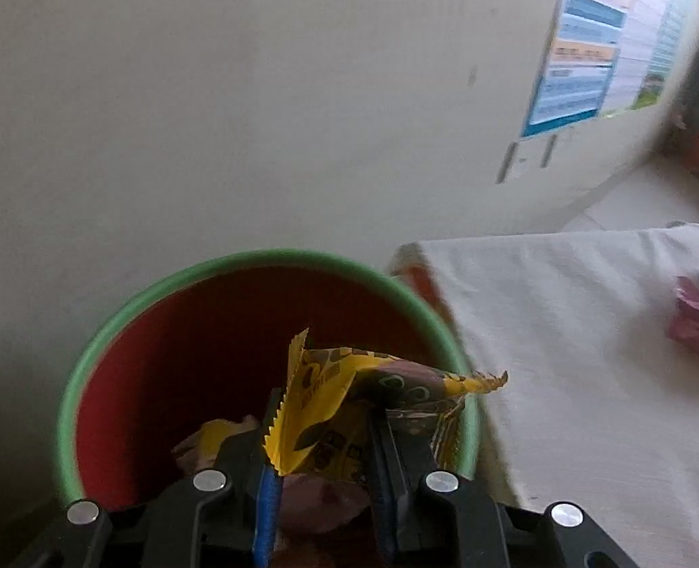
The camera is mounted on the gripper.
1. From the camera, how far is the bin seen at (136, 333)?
It's roughly 254 mm from the lens.
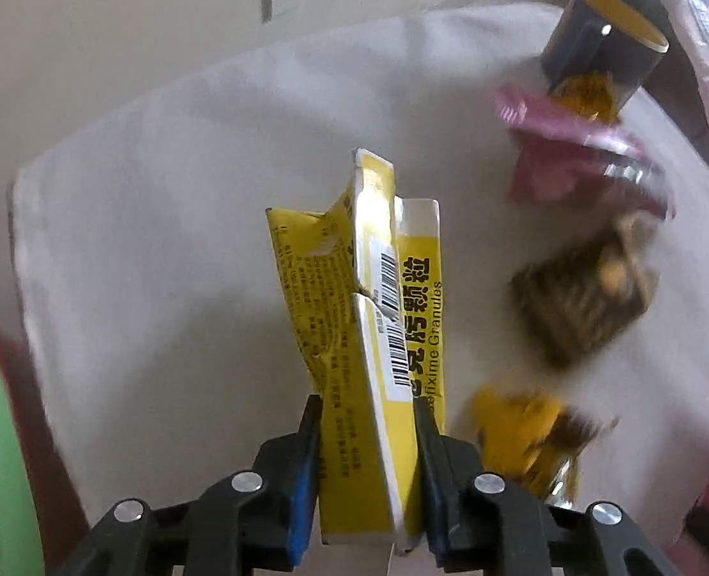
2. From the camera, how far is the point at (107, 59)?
It's roughly 302 mm from the lens.
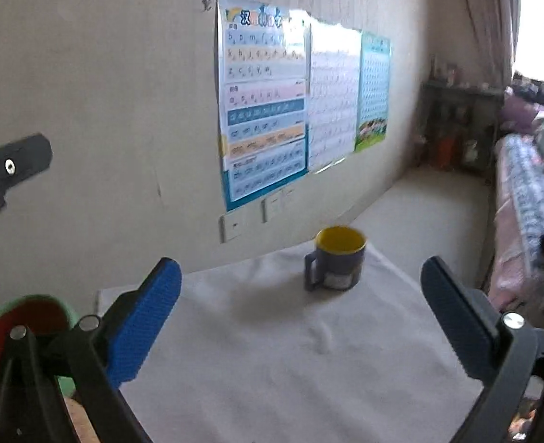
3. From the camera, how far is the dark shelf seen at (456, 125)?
It's roughly 2012 mm from the lens.
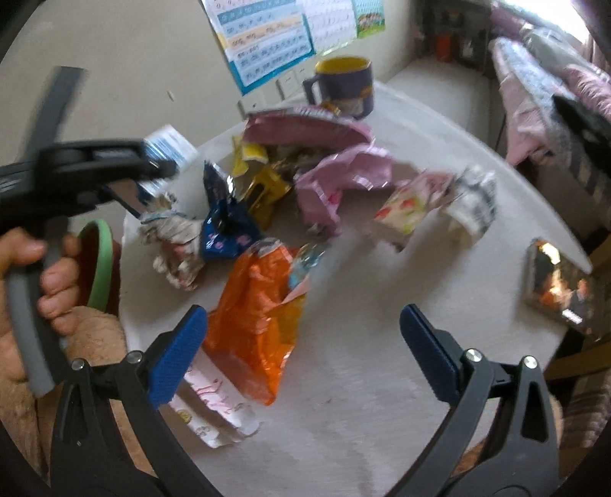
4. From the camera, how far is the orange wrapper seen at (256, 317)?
It's roughly 151 mm from the lens.
